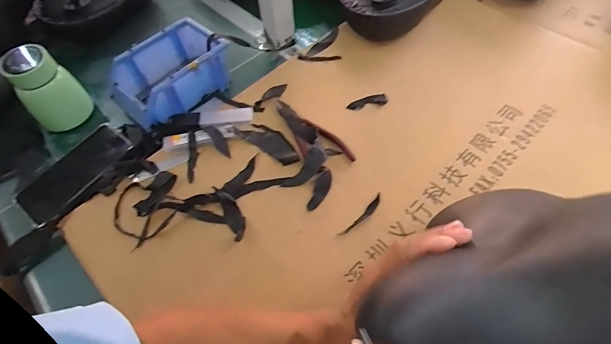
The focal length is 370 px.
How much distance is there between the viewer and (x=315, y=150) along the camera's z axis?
49.6 centimetres

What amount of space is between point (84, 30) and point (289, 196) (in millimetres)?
553

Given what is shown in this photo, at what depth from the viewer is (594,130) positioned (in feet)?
1.703

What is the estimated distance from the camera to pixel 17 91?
531 mm

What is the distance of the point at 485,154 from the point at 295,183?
266 millimetres

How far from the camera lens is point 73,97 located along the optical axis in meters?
0.581

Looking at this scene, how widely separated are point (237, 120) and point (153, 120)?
13.1 centimetres

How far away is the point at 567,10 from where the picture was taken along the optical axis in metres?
0.688

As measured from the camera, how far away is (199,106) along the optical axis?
595 mm

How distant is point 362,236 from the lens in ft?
1.465

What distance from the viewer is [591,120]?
1.740 ft

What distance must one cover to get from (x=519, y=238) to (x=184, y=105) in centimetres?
50.0

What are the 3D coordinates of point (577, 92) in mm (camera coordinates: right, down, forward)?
(416, -122, 565)

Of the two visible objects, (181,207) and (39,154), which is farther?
(39,154)

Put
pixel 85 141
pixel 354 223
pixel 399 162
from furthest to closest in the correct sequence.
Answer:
pixel 85 141, pixel 399 162, pixel 354 223

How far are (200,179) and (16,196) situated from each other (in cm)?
26.2

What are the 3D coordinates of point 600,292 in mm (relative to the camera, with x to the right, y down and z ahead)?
(187, 76, 235)

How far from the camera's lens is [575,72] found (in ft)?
1.937

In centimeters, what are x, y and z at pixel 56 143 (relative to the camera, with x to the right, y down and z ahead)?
(-41.2, -4.7, 60.1)

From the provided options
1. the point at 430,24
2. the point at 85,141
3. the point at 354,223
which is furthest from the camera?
the point at 430,24

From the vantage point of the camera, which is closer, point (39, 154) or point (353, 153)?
point (353, 153)

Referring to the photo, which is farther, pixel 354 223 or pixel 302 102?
pixel 302 102

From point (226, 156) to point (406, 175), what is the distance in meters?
0.254
